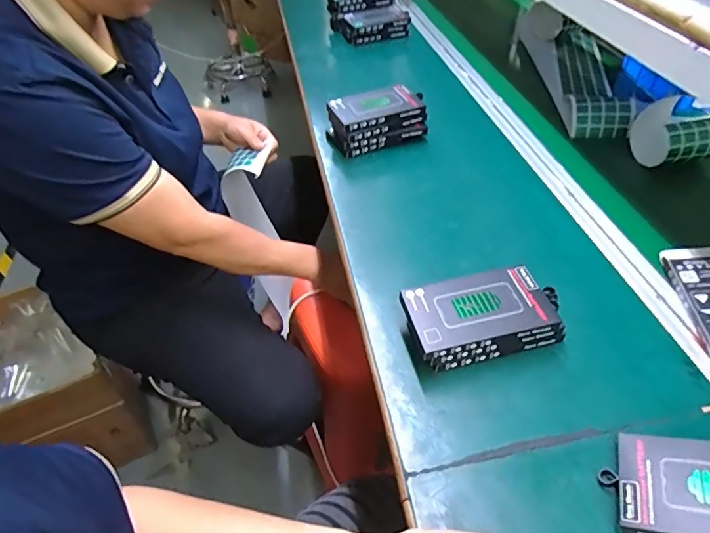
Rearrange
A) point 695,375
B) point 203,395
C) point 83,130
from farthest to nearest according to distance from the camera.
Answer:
point 203,395 > point 83,130 > point 695,375

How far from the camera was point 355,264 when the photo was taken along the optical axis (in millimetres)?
566

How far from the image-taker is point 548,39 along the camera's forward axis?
3.235 feet

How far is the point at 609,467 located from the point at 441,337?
0.545 feet

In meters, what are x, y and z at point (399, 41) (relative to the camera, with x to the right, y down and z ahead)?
(0.096, -0.485, 1.028)

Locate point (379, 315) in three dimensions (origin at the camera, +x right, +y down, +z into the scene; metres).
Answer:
(0.026, 0.052, 0.509)

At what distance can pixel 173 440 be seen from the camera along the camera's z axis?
1.112 meters

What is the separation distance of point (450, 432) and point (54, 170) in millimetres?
527

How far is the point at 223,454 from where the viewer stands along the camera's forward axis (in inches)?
44.16

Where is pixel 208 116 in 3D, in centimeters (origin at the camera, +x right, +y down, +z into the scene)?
(-26.9, -27.5, 87.3)

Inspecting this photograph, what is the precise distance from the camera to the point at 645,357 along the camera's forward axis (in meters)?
0.461

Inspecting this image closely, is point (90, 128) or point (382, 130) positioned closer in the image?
point (90, 128)

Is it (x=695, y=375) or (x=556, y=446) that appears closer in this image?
(x=556, y=446)

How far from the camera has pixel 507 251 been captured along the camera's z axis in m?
0.582

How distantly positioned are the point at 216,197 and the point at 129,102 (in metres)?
0.236

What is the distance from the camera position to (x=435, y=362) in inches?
17.26

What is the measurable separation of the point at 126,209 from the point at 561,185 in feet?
1.903

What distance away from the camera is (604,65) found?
91.8 cm

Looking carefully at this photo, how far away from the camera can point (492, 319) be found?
1.452 feet

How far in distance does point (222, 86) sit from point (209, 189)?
5.505 ft

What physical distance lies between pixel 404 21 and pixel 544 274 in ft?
2.321

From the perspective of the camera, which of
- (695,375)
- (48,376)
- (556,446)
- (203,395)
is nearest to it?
(556,446)

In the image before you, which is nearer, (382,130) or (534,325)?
(534,325)
